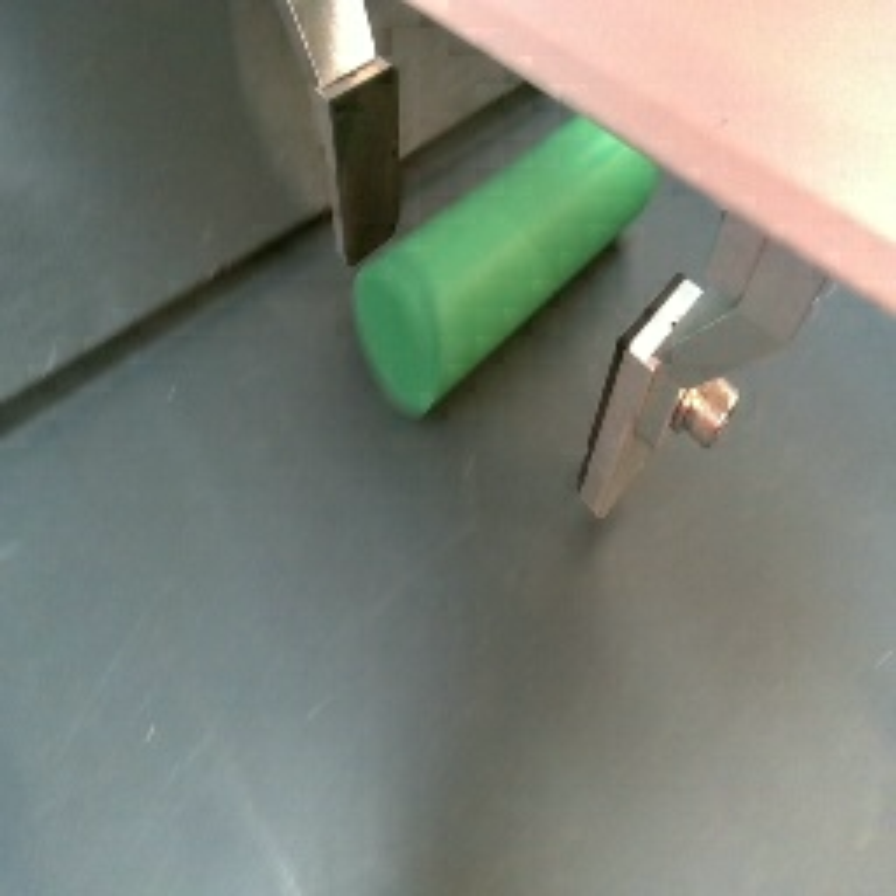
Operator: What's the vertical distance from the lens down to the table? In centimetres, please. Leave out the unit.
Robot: 11.6
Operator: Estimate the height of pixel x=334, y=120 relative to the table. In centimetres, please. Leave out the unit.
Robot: 5.3
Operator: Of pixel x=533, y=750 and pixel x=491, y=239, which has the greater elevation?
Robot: pixel x=491, y=239
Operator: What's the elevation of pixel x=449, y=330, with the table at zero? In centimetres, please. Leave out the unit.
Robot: 2.4
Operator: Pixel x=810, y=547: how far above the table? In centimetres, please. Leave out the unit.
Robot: 0.0
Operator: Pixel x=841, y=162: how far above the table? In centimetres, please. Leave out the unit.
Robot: 8.6
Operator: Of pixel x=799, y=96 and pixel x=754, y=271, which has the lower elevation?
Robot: pixel x=754, y=271
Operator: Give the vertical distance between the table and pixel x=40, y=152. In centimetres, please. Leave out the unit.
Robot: 3.7
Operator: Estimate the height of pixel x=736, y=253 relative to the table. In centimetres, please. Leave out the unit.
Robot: 6.1
